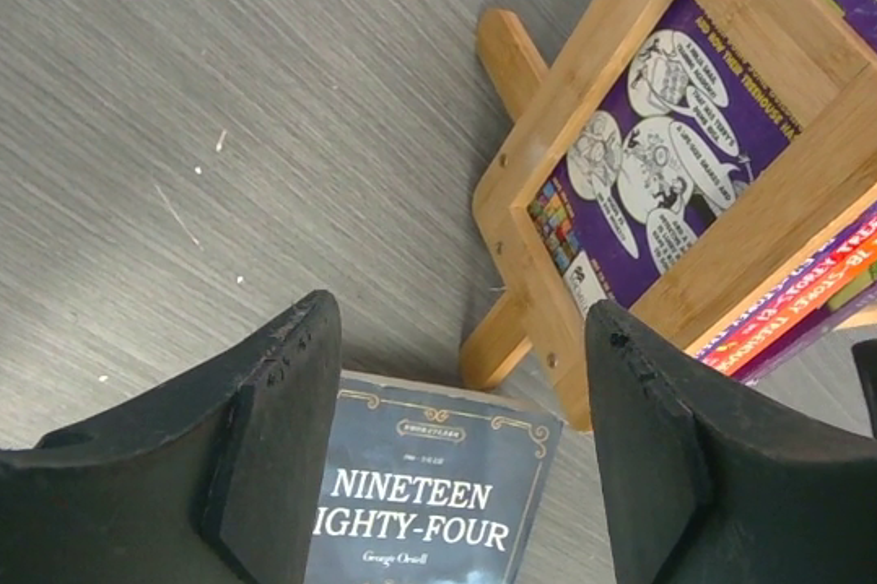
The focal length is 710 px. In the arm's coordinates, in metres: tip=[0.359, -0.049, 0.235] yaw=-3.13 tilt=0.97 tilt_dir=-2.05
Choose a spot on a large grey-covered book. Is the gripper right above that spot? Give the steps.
Large grey-covered book: pixel (440, 451)
Spot straight below the gripper: (199, 241)
Offset right in the image ≈ 0.106 m
Offset up in the image ≈ -0.110 m
Image right, in the arm's axes = (cos(yaw), sin(yaw)) = (cos(-3.13), sin(-3.13)) = (-1.000, -0.012)
Image up, in the arm's axes = (-sin(yaw), cos(yaw)) = (0.012, -1.000)
Move = offset right × image right + offset up × image up = 0.106 × (-1.000, -0.012) + (-0.110) × (0.012, -1.000) = (-0.107, 0.109) m
Goal = tip + move = (0.359, -0.049) + (-0.107, 0.109) = (0.252, 0.060) m
Distance to move = √((-0.107)² + 0.109²) = 0.153 m
Lined up (within 0.02 m)? 0.153 ≥ 0.02, so no
